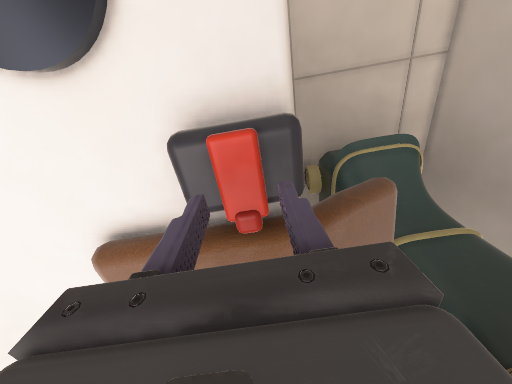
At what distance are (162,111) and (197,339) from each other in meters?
0.221

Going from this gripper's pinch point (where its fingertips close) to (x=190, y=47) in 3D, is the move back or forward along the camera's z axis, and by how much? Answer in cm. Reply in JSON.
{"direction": "forward", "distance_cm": 3.3}

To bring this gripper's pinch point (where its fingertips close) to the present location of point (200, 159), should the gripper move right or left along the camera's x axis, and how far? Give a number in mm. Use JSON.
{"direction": "left", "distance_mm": 41}

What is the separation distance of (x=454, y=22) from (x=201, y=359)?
50.98 inches

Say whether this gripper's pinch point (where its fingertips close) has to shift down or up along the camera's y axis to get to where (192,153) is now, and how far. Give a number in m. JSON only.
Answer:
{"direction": "up", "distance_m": 0.040}

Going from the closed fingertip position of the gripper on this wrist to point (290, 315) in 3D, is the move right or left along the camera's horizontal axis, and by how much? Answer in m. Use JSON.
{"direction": "right", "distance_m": 0.019}

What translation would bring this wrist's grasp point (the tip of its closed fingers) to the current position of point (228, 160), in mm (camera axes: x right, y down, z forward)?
(-14, -33, 20)

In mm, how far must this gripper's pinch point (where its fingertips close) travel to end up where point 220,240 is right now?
111

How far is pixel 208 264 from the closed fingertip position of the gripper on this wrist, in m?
0.142

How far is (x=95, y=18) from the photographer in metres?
0.166

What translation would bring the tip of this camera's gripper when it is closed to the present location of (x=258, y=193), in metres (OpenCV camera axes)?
(0.013, -0.004, 0.036)

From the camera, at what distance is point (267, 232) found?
0.790ft

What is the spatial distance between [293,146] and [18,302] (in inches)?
20.60

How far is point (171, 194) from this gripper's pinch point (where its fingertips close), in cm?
14.3

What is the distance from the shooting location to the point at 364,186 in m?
0.288

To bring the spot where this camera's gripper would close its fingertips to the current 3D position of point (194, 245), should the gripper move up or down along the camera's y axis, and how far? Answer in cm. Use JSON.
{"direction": "down", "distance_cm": 2.6}

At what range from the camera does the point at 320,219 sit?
0.807 ft

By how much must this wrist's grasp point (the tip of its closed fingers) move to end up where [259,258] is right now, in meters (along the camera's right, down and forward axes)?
(0.015, 0.079, 0.099)

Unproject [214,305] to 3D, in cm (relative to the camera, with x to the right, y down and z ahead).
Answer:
(-1.1, 3.1, 5.3)

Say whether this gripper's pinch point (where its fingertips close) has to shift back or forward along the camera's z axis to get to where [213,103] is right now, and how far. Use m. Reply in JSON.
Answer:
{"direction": "forward", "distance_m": 0.056}
